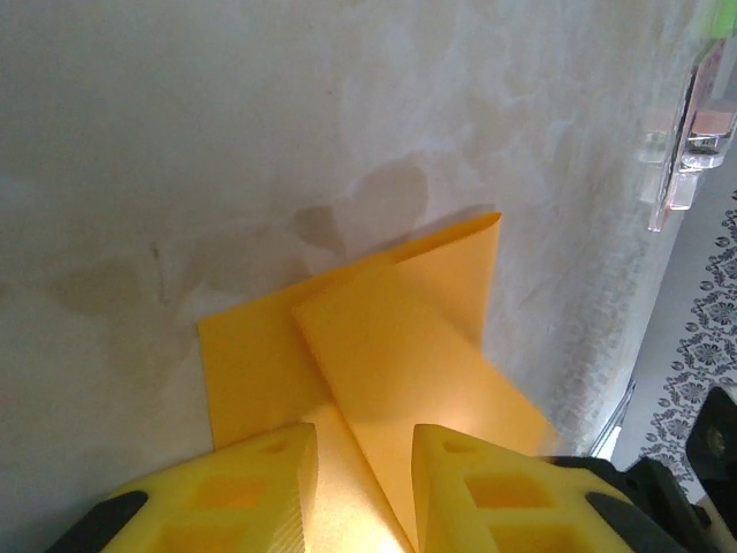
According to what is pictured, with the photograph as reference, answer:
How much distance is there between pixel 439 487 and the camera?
0.07 meters

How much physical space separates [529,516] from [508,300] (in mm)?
113

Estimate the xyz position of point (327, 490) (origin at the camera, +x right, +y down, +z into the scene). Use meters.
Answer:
(-0.008, 0.049, 0.106)

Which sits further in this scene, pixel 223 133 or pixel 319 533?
pixel 319 533

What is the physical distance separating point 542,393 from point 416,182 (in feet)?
0.62

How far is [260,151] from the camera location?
0.07 meters

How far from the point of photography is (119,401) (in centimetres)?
6.2

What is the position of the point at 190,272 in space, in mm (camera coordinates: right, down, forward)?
(-24, -1, 65)

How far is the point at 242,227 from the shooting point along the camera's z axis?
0.227ft

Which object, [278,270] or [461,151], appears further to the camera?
[461,151]

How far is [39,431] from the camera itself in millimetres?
55

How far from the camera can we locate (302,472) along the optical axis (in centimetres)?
7.7

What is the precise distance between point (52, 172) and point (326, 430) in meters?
0.07

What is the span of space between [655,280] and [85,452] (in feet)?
1.90

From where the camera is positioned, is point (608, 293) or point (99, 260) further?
point (608, 293)

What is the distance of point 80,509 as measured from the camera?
0.06 metres

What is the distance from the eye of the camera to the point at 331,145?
0.257 ft

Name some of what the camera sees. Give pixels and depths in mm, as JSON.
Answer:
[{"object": "paper", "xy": [392, 356], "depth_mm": 110}]
